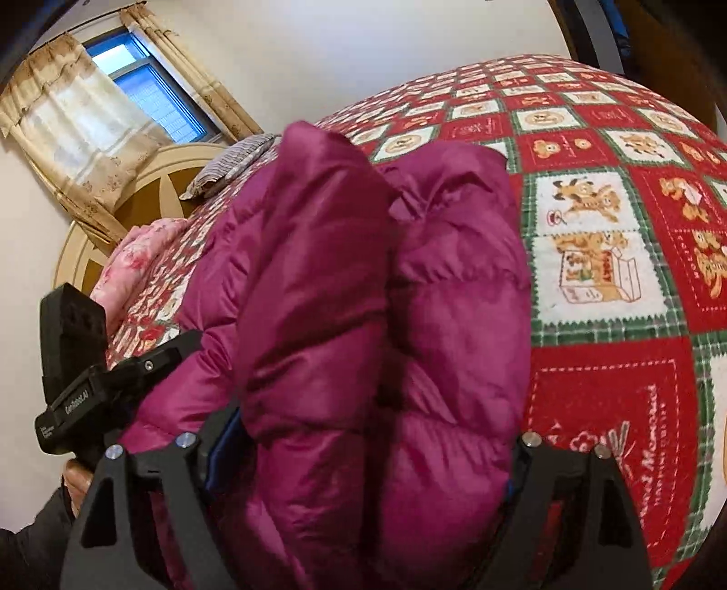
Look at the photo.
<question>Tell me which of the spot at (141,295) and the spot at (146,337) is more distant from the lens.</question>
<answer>the spot at (141,295)</answer>
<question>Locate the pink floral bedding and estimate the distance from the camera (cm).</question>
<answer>(136,263), 74.5 centimetres</answer>
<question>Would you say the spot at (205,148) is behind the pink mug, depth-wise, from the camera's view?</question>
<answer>I can't find the pink mug in this picture.</answer>
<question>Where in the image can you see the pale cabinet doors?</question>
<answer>The camera can't see the pale cabinet doors from here.</answer>
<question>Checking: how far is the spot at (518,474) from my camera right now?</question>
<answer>6.2 centimetres</answer>
